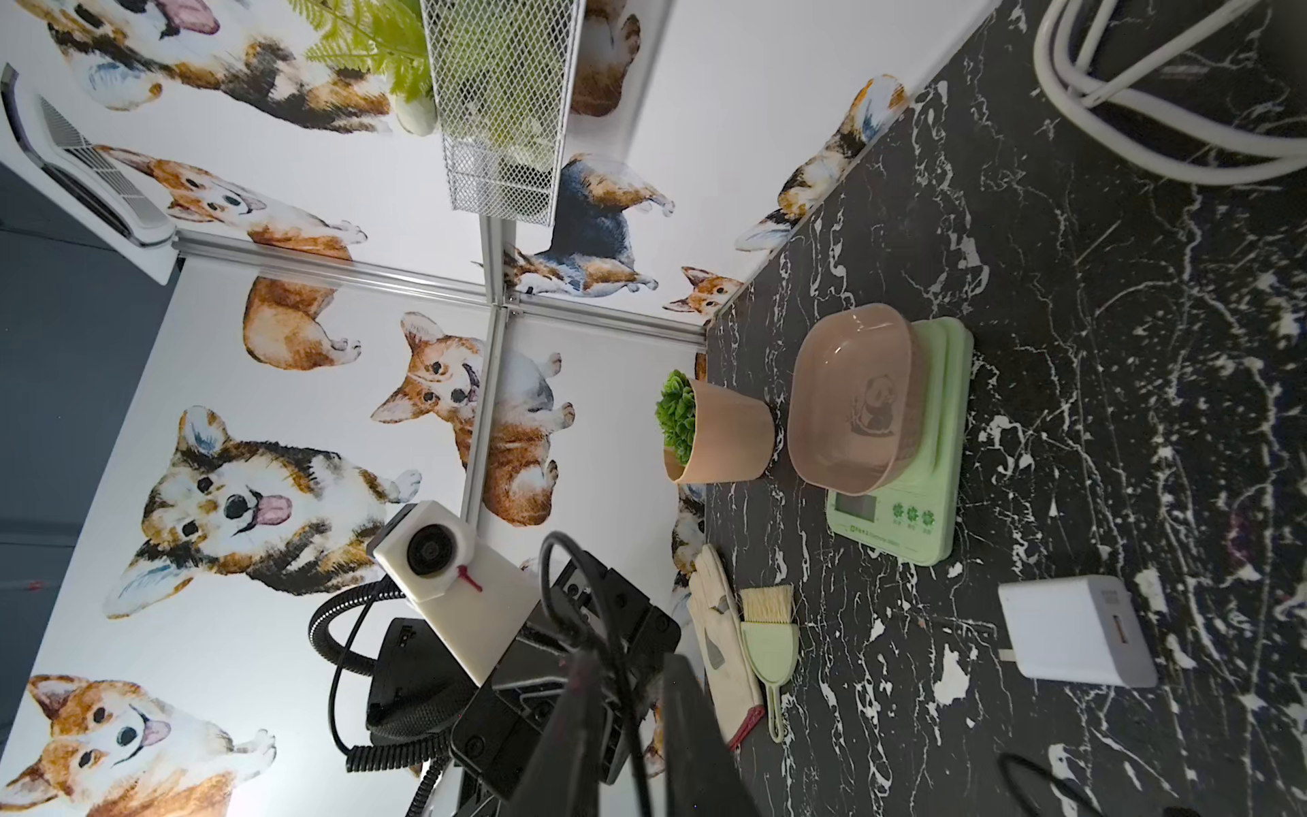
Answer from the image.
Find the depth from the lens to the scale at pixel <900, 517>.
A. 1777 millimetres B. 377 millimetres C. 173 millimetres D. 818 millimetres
B
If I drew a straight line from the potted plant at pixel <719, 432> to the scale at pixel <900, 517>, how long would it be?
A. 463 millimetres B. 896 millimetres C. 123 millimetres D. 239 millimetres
D
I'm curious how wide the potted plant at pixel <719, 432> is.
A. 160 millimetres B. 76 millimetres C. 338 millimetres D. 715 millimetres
A
